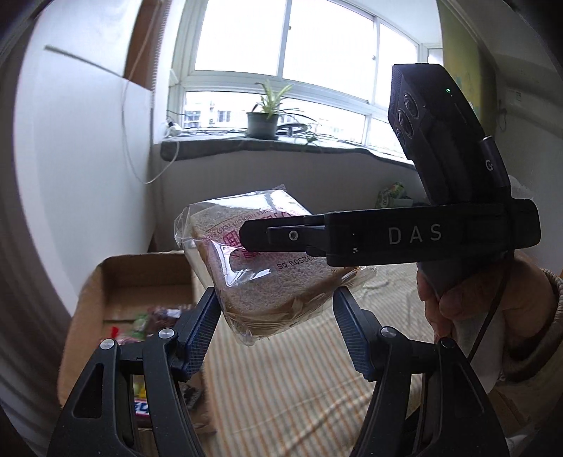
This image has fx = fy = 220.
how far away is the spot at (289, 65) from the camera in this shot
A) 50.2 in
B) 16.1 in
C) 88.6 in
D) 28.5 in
A

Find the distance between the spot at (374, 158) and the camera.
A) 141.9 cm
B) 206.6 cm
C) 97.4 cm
C

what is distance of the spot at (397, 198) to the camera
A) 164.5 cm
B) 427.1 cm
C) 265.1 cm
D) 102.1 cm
D

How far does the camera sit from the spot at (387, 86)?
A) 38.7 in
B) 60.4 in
B

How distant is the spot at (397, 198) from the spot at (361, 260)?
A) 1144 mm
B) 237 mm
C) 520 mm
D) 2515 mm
A

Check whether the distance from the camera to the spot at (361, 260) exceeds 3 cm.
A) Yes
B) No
A

